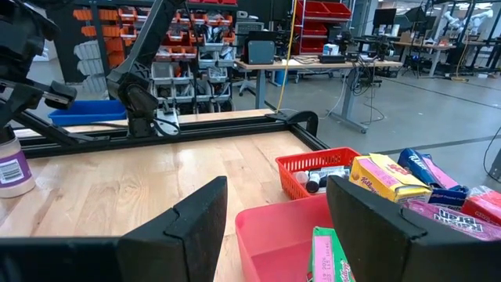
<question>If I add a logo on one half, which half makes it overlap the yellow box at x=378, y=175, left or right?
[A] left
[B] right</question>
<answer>[B] right</answer>
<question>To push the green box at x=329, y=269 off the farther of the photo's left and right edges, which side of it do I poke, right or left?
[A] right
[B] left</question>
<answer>[A] right</answer>
